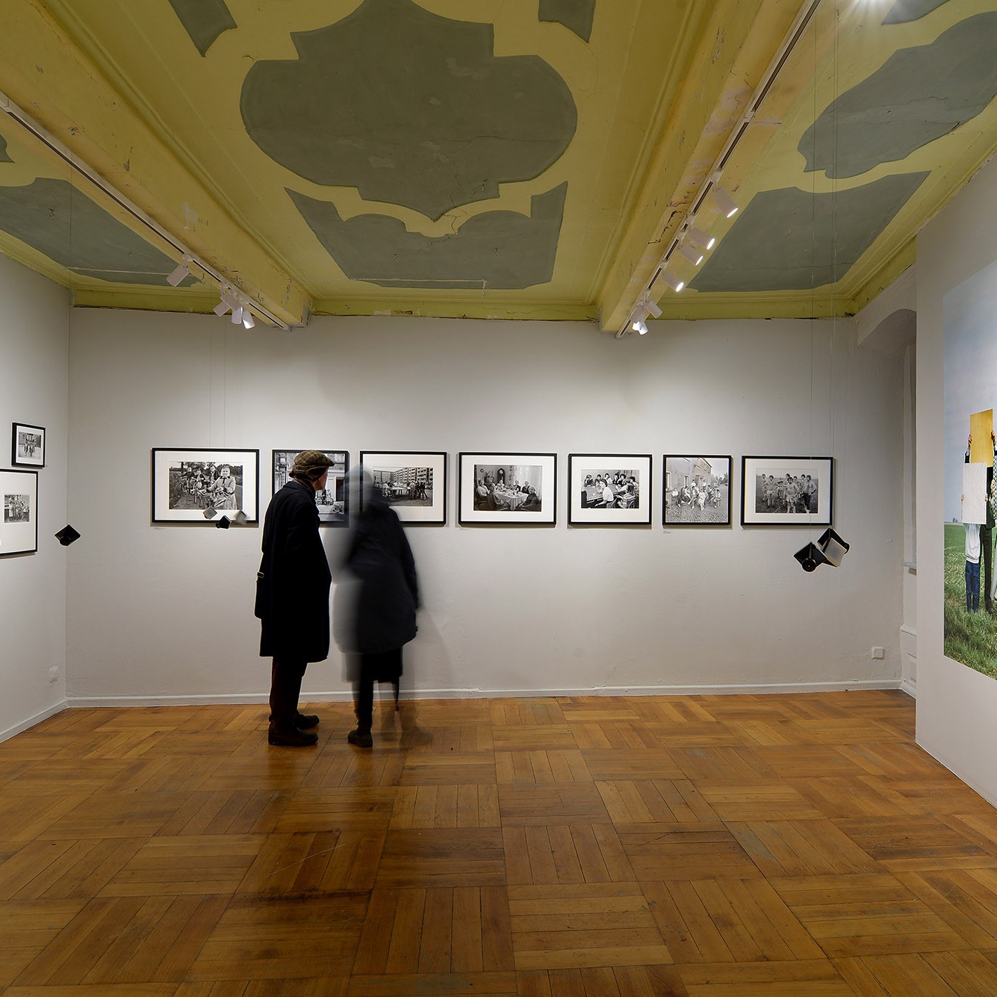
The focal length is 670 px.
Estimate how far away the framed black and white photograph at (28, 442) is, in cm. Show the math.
Opposite edges: (28, 425), (28, 467)
Physical size ≈ 31.5 cm
Size in pixels = 467 - 425 = 42 px
Depth = focal length × physical size / size in pixels = 670 × 31.5 / 42 = 502.5 cm
